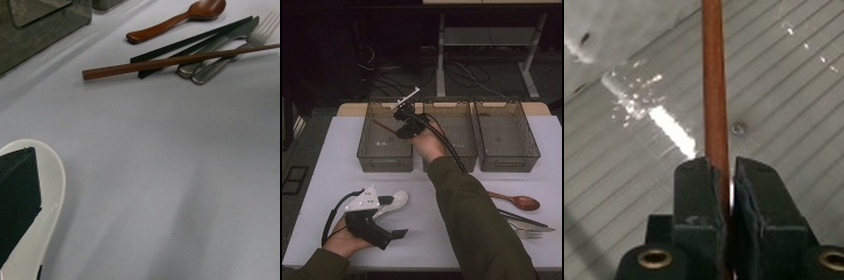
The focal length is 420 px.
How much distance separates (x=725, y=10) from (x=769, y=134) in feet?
0.28

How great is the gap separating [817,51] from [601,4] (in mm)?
123

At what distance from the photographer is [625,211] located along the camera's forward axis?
20.2 centimetres

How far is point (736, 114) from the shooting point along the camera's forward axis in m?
0.23

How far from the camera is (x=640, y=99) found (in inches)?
8.95

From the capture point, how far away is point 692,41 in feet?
0.80

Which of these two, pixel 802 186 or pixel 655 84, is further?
pixel 655 84

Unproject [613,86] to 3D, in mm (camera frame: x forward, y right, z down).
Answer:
(230, -50, -30)

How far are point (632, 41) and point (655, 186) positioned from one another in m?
0.08

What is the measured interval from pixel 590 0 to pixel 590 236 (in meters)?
0.11

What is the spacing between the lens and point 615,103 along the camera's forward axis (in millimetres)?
226

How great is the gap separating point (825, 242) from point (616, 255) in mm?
98

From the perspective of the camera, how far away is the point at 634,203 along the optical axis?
203 millimetres

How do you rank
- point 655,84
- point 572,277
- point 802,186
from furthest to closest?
point 655,84 → point 802,186 → point 572,277

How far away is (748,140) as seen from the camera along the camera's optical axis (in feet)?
0.72

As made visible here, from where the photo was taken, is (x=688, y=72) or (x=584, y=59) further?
(x=688, y=72)

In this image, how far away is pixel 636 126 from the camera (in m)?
0.22

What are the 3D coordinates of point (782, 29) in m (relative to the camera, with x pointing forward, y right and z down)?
(0.250, 0.045, -0.064)

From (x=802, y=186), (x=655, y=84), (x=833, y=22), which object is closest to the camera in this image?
(x=802, y=186)

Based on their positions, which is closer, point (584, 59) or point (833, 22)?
point (584, 59)

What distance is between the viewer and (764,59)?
0.24 metres

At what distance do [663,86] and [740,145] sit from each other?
0.05m

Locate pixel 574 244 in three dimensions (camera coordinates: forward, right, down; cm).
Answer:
(19.4, -6.2, 5.0)
